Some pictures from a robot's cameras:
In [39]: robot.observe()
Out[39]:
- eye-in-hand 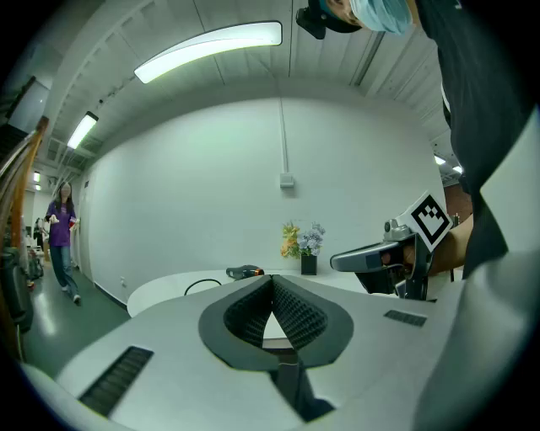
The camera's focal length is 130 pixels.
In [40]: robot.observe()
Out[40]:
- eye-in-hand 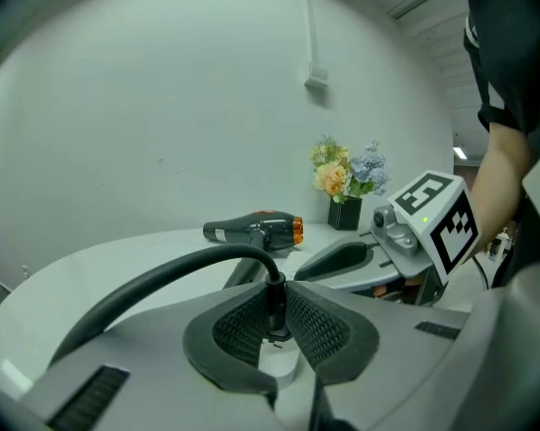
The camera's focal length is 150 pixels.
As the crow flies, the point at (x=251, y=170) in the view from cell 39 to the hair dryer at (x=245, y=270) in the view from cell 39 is 68.9 cm.
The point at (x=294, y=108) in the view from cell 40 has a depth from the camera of 49.2 cm.
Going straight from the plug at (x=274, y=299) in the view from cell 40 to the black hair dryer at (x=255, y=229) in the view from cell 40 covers 20.4 cm.
